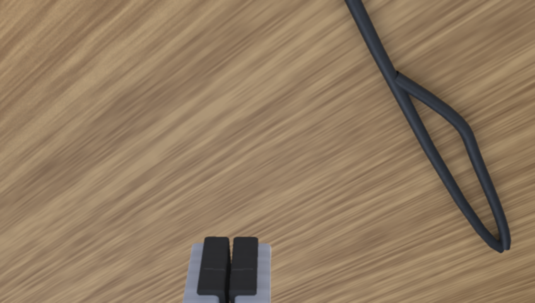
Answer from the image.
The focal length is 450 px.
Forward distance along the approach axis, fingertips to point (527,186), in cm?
9.9

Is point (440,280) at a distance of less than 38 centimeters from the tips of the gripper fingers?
Yes

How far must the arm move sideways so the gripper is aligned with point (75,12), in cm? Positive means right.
-7.0

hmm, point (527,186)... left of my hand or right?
right

